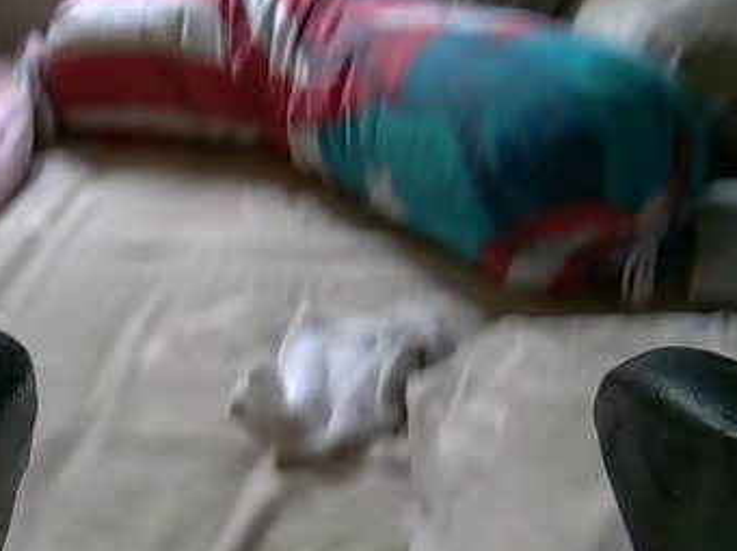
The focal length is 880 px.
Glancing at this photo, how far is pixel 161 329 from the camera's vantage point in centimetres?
74.9

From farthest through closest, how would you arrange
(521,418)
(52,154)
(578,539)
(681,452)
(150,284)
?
(52,154) → (150,284) → (521,418) → (578,539) → (681,452)

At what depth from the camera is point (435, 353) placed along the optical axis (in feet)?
2.150

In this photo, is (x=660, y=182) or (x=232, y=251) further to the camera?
(x=232, y=251)

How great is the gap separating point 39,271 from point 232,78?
0.307 meters

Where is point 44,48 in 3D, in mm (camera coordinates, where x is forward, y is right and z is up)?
(1094, -416, 293)

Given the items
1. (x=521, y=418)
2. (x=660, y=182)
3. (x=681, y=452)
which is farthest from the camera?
(x=660, y=182)

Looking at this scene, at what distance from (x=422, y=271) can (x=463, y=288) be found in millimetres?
47

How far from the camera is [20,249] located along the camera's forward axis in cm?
87.4

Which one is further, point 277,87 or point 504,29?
point 277,87

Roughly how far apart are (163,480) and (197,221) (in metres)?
0.372

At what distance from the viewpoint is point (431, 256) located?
0.813m

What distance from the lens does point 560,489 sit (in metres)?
0.438

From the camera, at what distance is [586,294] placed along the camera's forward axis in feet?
2.368

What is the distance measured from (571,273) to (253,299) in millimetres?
272

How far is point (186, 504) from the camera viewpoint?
572mm

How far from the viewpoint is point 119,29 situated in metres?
1.030

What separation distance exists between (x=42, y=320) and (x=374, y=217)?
33.9 cm

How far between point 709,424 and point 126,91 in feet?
3.424

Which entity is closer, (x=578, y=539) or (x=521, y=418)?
(x=578, y=539)

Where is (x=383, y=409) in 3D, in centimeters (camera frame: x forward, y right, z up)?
(62.8, 1.1, -9.7)

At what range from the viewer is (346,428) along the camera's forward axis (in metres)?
0.614

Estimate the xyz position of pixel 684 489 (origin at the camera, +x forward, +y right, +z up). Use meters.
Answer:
(0.087, 0.031, -0.021)
